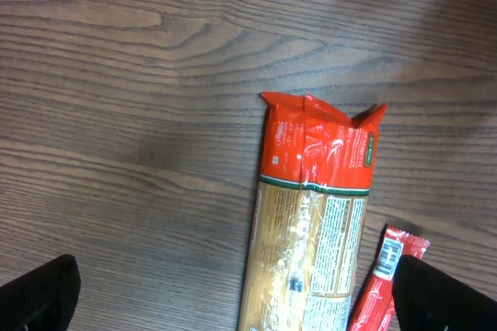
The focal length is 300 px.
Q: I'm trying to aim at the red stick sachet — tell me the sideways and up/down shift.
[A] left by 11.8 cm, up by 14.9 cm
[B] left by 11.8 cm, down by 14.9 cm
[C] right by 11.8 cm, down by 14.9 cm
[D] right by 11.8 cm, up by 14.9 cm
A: [C]
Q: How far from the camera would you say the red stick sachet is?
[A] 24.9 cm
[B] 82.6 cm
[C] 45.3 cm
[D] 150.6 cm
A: [A]
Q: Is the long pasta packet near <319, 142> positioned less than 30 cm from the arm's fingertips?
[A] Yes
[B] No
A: [A]
